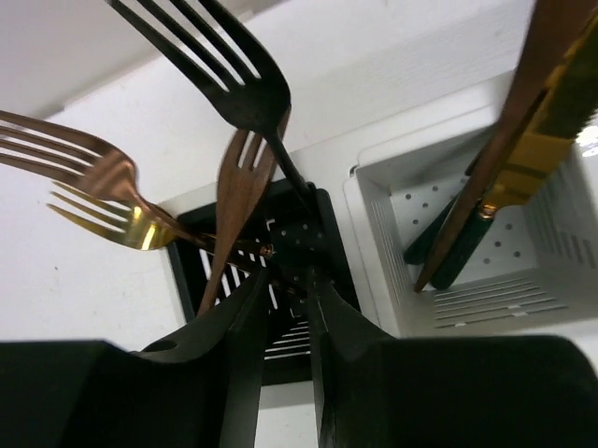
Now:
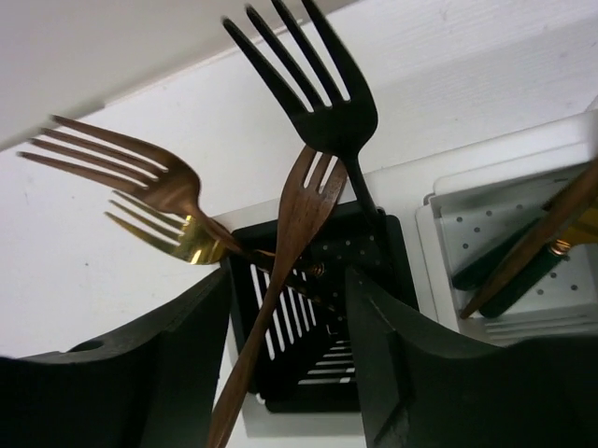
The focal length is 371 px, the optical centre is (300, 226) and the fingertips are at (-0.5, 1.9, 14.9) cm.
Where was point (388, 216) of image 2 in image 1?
[318, 189]
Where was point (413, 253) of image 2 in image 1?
[344, 226]
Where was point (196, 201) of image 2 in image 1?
[134, 186]
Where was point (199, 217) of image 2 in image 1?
[138, 202]
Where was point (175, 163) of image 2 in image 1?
[102, 148]
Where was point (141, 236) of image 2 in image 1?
[89, 227]
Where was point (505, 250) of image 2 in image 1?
[442, 220]
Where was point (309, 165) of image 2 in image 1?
[242, 147]
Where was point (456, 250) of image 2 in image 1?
[407, 226]
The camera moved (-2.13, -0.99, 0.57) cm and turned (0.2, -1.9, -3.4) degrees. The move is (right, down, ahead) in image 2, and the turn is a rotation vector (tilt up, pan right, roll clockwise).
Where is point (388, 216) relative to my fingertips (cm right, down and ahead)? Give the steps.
In image 1: (318, 189)
Lens distortion: small
Corrected for the turn = (318, 189) rotated by (-0.2, 1.9, 3.4) degrees = (332, 192)
Parallax in x = 332 - 388 = -56 px
Pixels from centre = 332 - 300 = 32 px
Depth = (focal length * move right - pixels from centre * move ahead) / parallax = (371 * (-2.13) - 32 * 0.57) / (-56) = (-790.23 - 18.24) / (-56) = -808.47 / (-56) = 14.4 cm
Right of the camera = (x - centre x) * depth / focal length = (388 - 300) * 14.4 / 371 = 3.4 cm
Down from the camera = (y - centre y) * depth / focal length = (216 - 226) * 14.4 / 371 = -0.4 cm
From the fingertips = (right, down, depth) - fingertips = (3.4, -0.4, 14.4) - (-0.5, 1.9, 14.9) = (3.9, -2.3, -0.5) cm
If I closed now, would that point be between the fingertips? no
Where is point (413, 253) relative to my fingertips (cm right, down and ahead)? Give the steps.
In image 1: (344, 226)
Lens distortion: small
Corrected for the turn = (344, 226) rotated by (-0.2, 1.9, 3.4) degrees = (356, 230)
Parallax in x = 356 - 413 = -57 px
Pixels from centre = 356 - 300 = 56 px
Depth = (focal length * move right - pixels from centre * move ahead) / parallax = (371 * (-2.13) - 56 * 0.57) / (-57) = (-790.23 - 31.92) / (-57) = -822.15 / (-57) = 14.4 cm
Right of the camera = (x - centre x) * depth / focal length = (413 - 300) * 14.4 / 371 = 4.4 cm
Down from the camera = (y - centre y) * depth / focal length = (253 - 226) * 14.4 / 371 = 1.0 cm
From the fingertips = (right, down, depth) - fingertips = (4.4, 1.0, 14.4) - (-0.5, 1.9, 14.9) = (4.9, -0.9, -0.5) cm
If I closed now, would that point be between the fingertips? maybe
